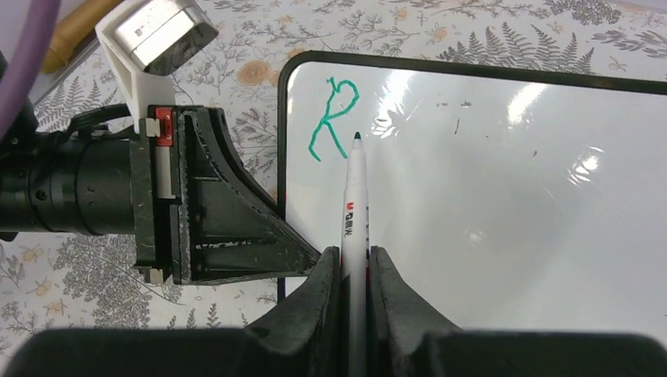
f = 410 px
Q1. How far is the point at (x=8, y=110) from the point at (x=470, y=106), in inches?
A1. 7.5 in

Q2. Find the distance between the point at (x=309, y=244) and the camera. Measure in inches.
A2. 10.2 in

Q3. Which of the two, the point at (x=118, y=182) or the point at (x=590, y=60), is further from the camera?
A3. The point at (x=590, y=60)

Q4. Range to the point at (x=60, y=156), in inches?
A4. 9.1 in

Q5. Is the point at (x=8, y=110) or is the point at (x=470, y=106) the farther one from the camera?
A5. The point at (x=470, y=106)

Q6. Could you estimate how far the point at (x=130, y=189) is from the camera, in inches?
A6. 9.0 in

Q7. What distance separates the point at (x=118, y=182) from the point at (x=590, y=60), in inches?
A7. 17.0 in

